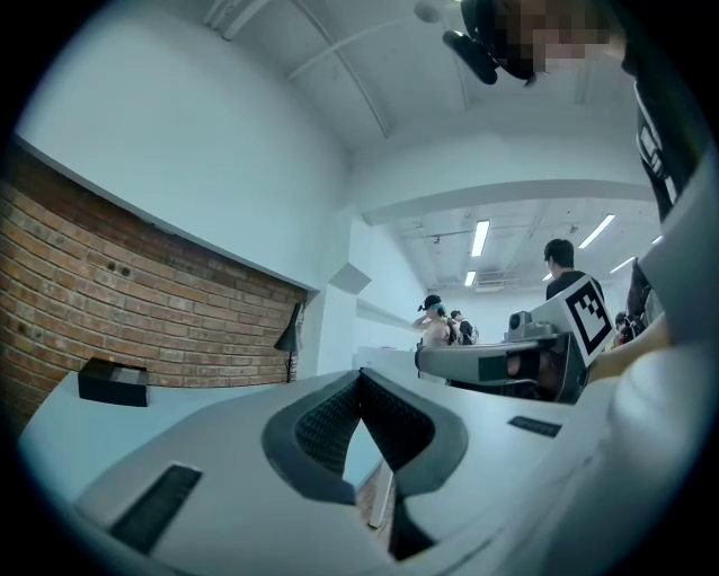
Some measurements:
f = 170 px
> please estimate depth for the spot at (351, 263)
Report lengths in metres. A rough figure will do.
1.13 m or so.
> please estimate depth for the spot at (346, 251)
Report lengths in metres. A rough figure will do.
1.13 m or so.
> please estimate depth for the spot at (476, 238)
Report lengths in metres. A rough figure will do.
2.50 m or so.
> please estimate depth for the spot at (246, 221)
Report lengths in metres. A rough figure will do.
0.70 m or so.
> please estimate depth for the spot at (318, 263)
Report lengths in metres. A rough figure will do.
1.15 m or so.
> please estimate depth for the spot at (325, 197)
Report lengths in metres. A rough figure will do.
1.24 m or so.
